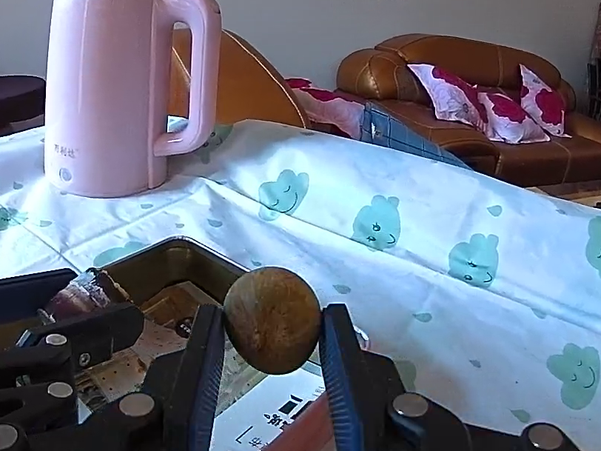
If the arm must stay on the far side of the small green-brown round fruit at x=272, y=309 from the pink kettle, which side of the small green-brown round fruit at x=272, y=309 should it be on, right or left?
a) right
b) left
a
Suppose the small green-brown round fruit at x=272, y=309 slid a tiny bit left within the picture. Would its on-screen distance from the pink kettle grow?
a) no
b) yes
a
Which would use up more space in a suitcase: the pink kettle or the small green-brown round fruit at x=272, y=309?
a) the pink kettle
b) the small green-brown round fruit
a
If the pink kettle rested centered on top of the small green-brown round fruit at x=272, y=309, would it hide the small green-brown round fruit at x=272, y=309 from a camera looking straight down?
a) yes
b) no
a
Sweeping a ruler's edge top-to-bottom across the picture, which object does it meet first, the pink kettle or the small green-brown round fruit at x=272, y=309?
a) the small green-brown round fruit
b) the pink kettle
b
